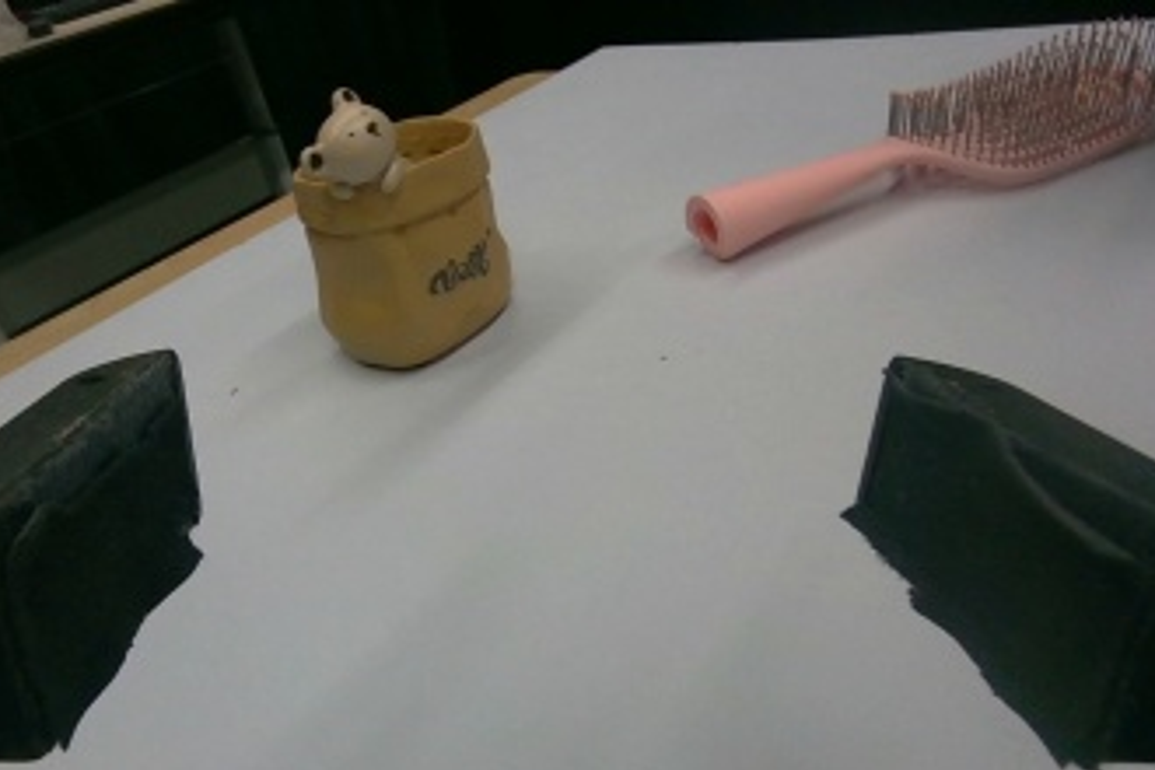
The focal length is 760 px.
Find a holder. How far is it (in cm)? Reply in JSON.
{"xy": [411, 246], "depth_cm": 28.4}
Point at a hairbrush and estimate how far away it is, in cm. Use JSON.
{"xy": [943, 145], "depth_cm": 33.6}
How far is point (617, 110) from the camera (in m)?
0.528
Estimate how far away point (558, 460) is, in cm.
25.1
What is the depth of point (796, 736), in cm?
16.3
